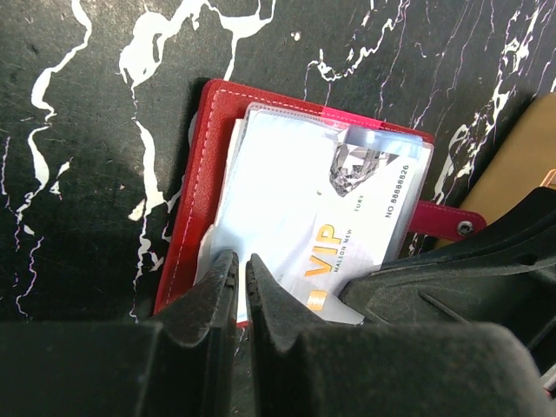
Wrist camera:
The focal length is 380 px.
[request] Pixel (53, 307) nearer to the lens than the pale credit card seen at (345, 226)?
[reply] Yep.
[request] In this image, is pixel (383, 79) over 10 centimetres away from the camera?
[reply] Yep.
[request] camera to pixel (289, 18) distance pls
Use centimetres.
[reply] Roughly 13.0 centimetres.
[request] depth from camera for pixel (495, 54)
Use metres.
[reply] Roughly 0.241 metres.
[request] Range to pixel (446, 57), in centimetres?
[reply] Roughly 20.6 centimetres.
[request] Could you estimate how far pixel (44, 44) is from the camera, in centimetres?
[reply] Roughly 8.5 centimetres.
